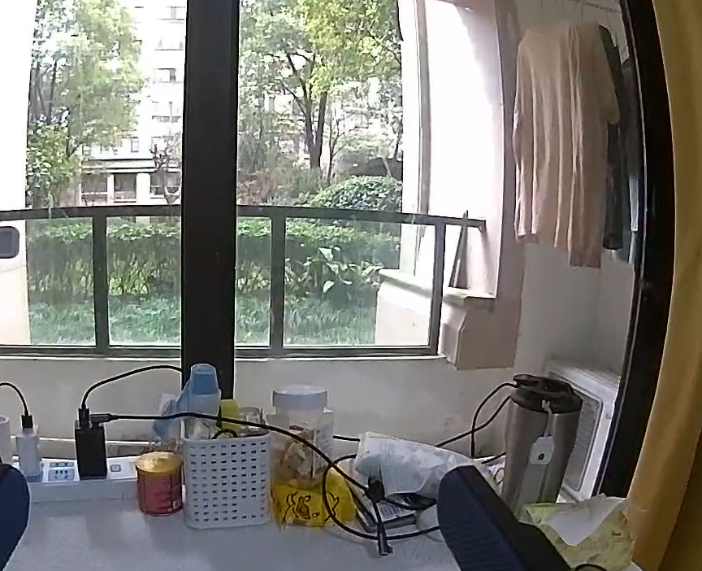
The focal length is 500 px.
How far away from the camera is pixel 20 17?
4.063 feet

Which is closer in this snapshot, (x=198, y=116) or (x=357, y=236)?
(x=198, y=116)

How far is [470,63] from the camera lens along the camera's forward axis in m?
1.931

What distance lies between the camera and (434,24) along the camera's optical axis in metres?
1.823

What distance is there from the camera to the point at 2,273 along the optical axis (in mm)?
1435

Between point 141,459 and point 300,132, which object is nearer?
point 141,459

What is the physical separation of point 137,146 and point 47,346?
77.0cm

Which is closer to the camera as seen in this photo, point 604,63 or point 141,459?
point 141,459

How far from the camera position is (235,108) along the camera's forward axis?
1.945 ft

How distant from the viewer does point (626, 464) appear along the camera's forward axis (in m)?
0.879

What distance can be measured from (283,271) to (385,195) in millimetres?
485

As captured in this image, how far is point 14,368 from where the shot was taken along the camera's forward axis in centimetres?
147.8

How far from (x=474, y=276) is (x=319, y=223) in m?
0.784

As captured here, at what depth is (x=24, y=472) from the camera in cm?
48.3

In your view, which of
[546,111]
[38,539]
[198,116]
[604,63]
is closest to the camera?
[38,539]

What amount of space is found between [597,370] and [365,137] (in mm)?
1449

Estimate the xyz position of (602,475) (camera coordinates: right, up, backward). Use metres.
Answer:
(0.548, -0.369, -0.900)

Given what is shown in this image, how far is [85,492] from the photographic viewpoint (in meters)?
0.503

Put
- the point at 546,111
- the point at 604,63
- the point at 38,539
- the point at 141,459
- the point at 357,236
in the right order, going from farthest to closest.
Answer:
the point at 357,236, the point at 546,111, the point at 604,63, the point at 141,459, the point at 38,539

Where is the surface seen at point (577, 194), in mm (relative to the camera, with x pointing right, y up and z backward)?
(662, 264, -1324)

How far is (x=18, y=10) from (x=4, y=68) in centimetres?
21.8

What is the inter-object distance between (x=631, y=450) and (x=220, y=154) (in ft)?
3.057

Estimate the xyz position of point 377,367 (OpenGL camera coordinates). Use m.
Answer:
(0.112, -0.328, -2.023)
